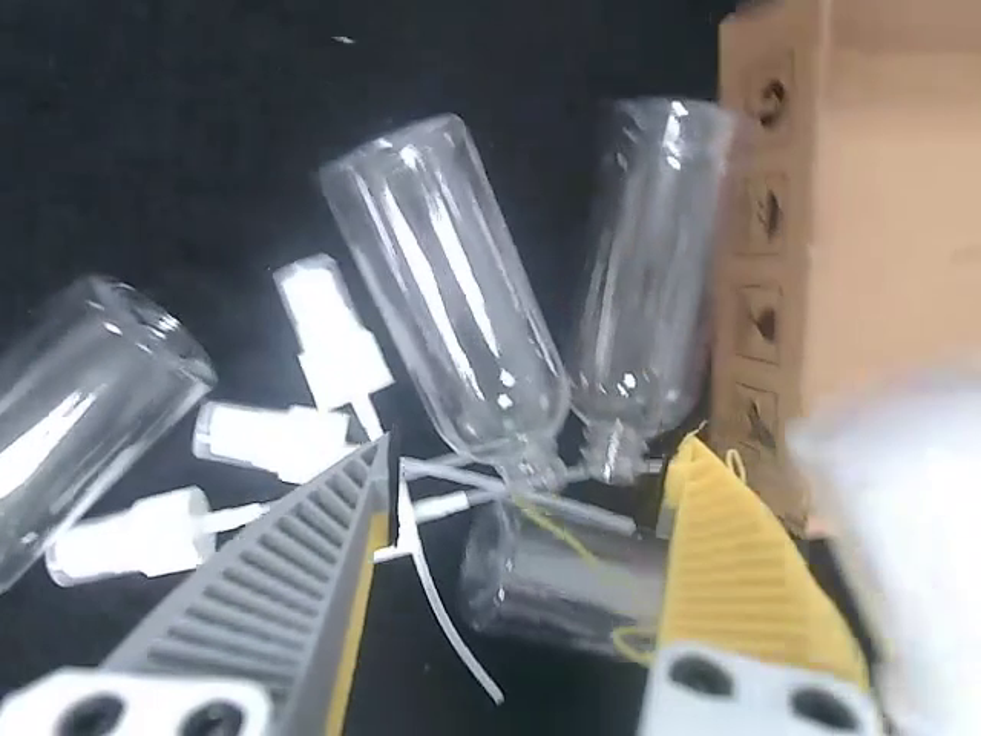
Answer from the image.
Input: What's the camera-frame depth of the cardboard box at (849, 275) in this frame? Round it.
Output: 24cm
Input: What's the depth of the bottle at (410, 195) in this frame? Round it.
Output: 18cm
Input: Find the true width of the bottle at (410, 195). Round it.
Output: 4cm
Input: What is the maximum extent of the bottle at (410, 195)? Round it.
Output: 11cm
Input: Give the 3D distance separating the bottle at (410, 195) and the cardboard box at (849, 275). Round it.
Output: 16cm
